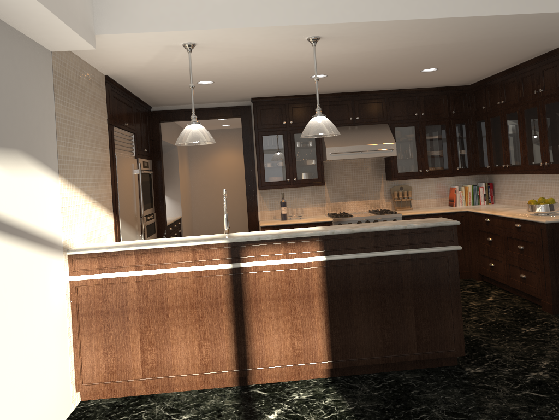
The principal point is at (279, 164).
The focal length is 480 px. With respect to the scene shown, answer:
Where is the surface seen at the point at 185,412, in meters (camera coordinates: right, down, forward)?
(-0.62, 1.64, 3.19)

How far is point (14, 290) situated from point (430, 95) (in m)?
5.63

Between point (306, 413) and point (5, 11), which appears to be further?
point (306, 413)

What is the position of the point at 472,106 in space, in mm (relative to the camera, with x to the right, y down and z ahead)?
(2683, -797, 6701)

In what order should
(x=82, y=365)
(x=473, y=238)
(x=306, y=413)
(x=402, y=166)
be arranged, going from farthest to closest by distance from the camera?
(x=402, y=166) → (x=473, y=238) → (x=82, y=365) → (x=306, y=413)

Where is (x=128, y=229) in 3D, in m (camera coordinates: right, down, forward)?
(-1.60, 0.69, 5.10)

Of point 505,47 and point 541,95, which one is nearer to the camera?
point 505,47

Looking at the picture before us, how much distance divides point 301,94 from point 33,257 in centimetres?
435

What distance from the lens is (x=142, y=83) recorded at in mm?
5120

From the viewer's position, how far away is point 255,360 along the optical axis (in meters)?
3.48

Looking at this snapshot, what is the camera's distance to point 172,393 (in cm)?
349

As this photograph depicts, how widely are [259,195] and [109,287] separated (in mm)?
3527

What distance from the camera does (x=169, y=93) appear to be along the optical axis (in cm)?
582

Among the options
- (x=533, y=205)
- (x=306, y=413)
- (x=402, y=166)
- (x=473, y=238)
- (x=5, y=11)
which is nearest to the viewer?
(x=5, y=11)

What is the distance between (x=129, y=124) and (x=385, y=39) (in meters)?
3.00

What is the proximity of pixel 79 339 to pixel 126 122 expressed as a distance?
252 centimetres

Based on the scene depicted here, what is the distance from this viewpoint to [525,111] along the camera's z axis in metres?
5.45

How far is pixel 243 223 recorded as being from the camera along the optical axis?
1030 cm

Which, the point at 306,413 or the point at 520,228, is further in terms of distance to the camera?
the point at 520,228

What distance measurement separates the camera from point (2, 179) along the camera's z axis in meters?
2.58

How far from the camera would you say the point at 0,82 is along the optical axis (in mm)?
2632

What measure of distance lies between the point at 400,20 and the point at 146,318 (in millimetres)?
2832

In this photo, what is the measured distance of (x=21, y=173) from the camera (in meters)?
2.80
